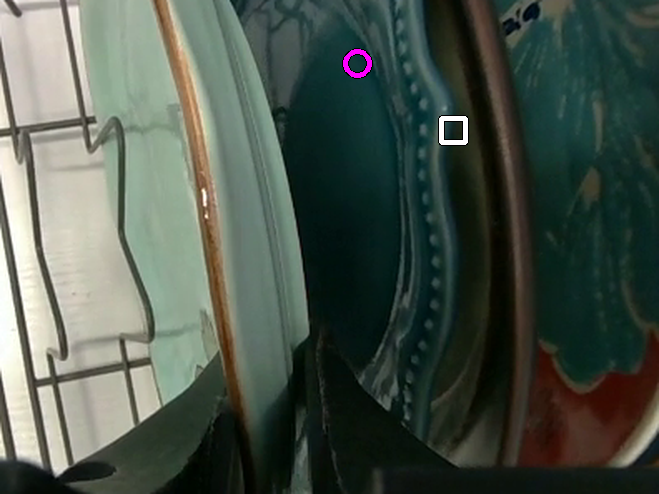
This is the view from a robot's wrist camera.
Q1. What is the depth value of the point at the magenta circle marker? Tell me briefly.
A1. Depth: 0.159m.

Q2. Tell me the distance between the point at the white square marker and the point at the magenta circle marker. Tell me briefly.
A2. Around 0.043m.

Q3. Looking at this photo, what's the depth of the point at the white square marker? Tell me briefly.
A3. I'd say 0.125m.

